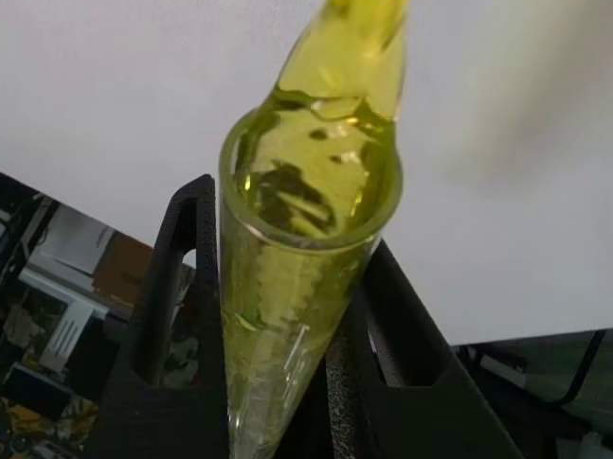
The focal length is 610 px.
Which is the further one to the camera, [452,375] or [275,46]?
[275,46]

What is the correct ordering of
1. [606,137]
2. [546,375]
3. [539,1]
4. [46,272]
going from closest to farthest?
[539,1] < [606,137] < [546,375] < [46,272]

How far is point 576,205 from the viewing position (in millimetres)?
213

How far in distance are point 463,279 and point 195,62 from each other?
15.8 cm

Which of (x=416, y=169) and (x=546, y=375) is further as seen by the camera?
(x=546, y=375)

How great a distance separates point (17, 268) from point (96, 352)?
65.5 centimetres

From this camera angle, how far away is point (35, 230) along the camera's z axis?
243.9 centimetres

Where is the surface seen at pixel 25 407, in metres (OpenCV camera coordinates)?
(-1.274, 0.811, 2.617)

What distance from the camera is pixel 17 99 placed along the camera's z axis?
30.3cm

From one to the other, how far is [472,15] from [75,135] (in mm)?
231

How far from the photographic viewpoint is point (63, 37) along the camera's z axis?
0.768 feet

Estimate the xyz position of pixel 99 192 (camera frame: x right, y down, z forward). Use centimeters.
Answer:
(-13.8, -2.4, 39.0)

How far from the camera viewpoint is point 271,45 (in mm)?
194

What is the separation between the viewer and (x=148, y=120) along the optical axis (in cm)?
27.0

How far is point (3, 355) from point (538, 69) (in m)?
2.91

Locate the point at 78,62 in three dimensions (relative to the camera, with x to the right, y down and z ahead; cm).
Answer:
(-9.7, -7.1, 24.8)

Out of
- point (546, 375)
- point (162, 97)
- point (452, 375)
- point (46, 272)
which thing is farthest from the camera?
point (46, 272)

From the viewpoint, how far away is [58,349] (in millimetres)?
2750

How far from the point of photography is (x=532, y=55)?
0.533 feet

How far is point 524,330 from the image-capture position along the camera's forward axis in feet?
1.06

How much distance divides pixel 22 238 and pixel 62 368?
83.0cm

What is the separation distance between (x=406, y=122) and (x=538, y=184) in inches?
1.83
